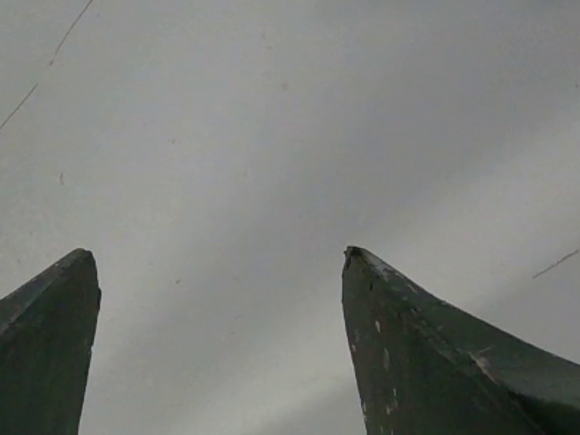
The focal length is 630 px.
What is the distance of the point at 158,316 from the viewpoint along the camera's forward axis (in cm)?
25.8

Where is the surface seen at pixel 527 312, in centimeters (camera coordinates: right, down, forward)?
(10.1, 4.0, 28.2)

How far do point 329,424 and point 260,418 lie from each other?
3.4 centimetres

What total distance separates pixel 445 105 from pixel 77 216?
0.14m

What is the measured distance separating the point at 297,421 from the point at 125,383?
0.08m

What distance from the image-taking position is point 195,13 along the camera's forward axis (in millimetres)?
195

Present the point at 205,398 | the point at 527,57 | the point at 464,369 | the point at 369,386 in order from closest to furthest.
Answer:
1. the point at 464,369
2. the point at 369,386
3. the point at 527,57
4. the point at 205,398

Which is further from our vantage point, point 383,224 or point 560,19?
point 383,224

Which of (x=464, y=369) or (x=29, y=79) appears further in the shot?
(x=29, y=79)

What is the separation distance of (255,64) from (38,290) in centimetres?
12.3

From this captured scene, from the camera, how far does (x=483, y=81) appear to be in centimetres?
22.2

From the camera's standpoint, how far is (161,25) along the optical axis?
195 mm

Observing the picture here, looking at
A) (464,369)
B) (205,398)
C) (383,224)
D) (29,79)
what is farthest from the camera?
(205,398)

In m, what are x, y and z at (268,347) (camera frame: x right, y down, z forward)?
(-0.010, 0.056, 0.274)

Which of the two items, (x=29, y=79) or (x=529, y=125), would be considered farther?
(x=529, y=125)

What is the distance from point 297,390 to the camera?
0.953ft

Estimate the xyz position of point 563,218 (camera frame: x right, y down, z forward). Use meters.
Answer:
(0.107, 0.000, 0.258)

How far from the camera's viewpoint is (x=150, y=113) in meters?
0.21

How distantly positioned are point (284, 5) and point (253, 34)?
0.045 feet

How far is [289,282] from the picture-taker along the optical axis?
0.26 metres

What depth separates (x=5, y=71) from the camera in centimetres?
19.5

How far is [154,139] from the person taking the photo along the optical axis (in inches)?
8.51

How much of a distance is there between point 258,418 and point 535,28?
0.20 metres
